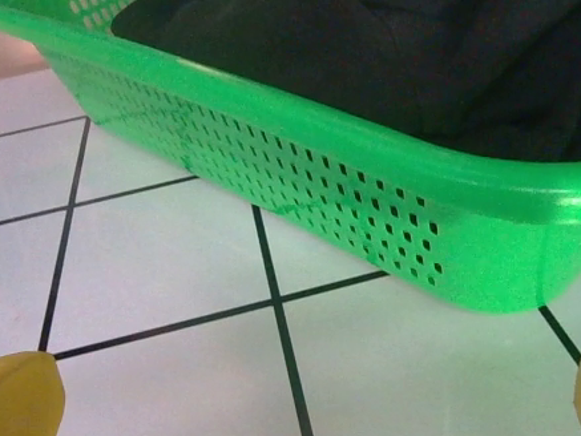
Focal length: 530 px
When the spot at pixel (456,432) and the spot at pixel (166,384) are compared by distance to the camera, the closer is the spot at pixel (456,432).
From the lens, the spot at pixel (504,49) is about 17.4 cm away.
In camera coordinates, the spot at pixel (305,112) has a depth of 14.5 cm.
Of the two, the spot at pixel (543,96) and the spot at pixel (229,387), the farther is the spot at pixel (229,387).
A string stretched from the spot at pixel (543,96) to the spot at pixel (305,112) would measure 8.5 cm.
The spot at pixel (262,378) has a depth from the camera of 20.0 cm.
